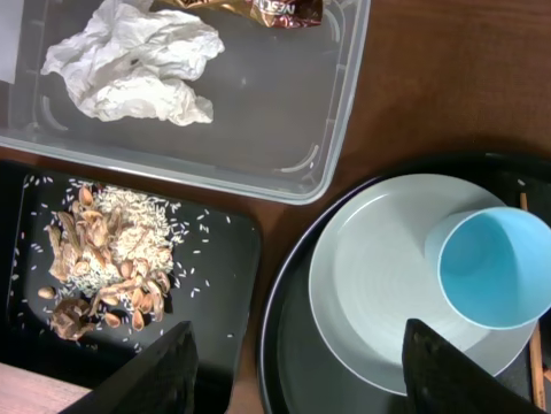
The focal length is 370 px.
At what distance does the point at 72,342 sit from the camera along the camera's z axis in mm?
392

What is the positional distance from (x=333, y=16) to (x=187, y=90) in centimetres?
14.1

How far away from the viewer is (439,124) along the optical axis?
0.313 m

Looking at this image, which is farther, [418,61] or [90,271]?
[90,271]

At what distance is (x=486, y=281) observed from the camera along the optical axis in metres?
0.281

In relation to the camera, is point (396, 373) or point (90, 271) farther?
point (90, 271)

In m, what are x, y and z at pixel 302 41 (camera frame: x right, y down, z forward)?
(0.024, -0.145, 0.327)

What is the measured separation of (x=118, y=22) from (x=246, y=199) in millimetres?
186

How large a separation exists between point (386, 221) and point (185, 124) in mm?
201

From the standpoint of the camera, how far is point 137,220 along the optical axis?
1.202 ft

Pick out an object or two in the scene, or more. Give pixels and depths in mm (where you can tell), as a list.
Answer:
- upright light blue cup (499, 267): 282 mm
- crinkled gold-brown wrapper (257, 13)
- shallow black rectangular tray (4, 231): 386 mm
- clear rectangular plastic box (325, 128)
- pale round plate (382, 276): 325 mm
- crumpled white tissue (131, 74): 314 mm

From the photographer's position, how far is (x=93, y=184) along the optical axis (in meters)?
0.377

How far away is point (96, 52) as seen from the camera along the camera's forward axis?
1.126ft

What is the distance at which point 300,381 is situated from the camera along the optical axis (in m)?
0.348

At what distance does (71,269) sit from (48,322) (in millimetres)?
65

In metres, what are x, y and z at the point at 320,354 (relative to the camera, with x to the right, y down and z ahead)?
(0.043, 0.137, 0.344)

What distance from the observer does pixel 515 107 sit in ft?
0.982

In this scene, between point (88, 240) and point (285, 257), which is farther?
point (88, 240)
